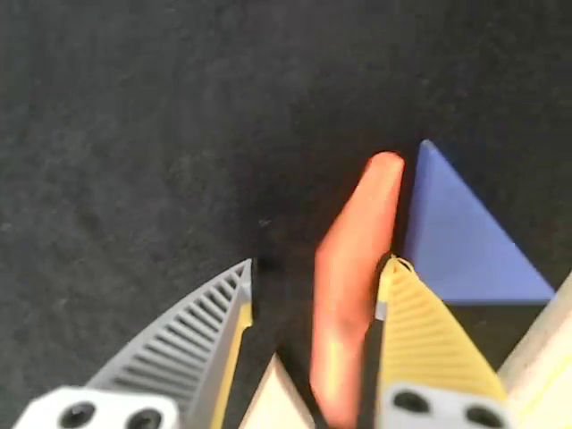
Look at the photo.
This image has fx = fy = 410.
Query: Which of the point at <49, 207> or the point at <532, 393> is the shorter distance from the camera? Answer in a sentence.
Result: Comparing how far the point at <49, 207> and the point at <532, 393> are from the camera, the nearer is the point at <49, 207>.
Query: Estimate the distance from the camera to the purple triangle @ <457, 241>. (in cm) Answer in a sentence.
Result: The range from the camera to the purple triangle @ <457, 241> is 11.1 cm.
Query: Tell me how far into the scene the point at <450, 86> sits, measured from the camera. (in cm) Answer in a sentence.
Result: The distance between the camera and the point at <450, 86> comes out to 9.4 cm.
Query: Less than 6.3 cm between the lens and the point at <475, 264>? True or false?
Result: False.
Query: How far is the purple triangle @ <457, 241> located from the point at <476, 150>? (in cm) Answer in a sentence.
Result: A straight line from the purple triangle @ <457, 241> to the point at <476, 150> would be 2.5 cm long.
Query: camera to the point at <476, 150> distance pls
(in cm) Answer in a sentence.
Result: The point at <476, 150> is at a depth of 10.0 cm.
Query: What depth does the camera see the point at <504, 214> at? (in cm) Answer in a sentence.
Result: The depth of the point at <504, 214> is 10.8 cm.
